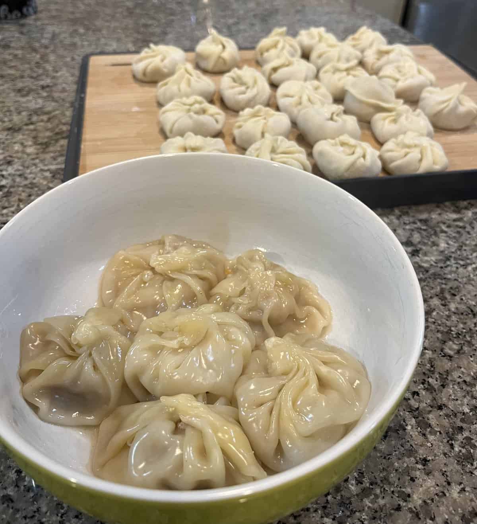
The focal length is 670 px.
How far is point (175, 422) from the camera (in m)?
0.26
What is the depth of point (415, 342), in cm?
25.0
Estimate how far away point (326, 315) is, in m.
0.33
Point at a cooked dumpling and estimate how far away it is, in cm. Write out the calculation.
Position in the image: (175, 446)
Edge pixels: (97, 442), (253, 451)
Size in the image = sqrt((253 - 97)^2 + (451 - 442)^2) = 156 px
Actual size: about 5.8 cm
Depth = focal length * actual size / size in the image = 670 * 5.8 / 156 = 24.9 cm
